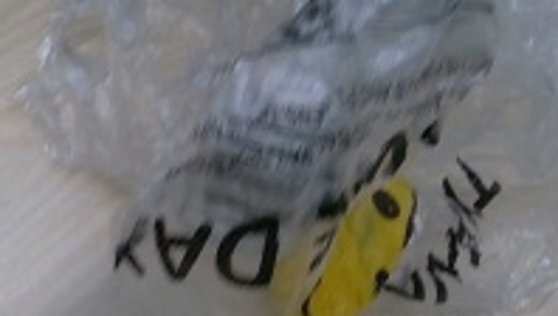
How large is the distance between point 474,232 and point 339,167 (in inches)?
3.03

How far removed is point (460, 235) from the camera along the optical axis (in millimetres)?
169

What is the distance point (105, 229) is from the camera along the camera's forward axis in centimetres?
17.6

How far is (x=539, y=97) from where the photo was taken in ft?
0.649

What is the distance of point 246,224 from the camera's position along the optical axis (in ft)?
0.350

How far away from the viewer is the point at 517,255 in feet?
0.571

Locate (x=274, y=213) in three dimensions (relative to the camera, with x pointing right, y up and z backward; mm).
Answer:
(-1, -10, -107)

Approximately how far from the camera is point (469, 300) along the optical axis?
17.2 cm

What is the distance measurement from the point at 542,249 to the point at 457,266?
0.027m

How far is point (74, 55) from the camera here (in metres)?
0.213

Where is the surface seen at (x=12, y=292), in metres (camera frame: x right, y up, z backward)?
(-0.073, -0.037, -0.162)

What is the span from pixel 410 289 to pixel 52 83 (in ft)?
0.439

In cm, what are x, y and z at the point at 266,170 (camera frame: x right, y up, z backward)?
(-0.2, -0.2, -10.9)

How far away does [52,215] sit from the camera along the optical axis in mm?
176

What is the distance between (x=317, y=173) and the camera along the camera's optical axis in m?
0.109
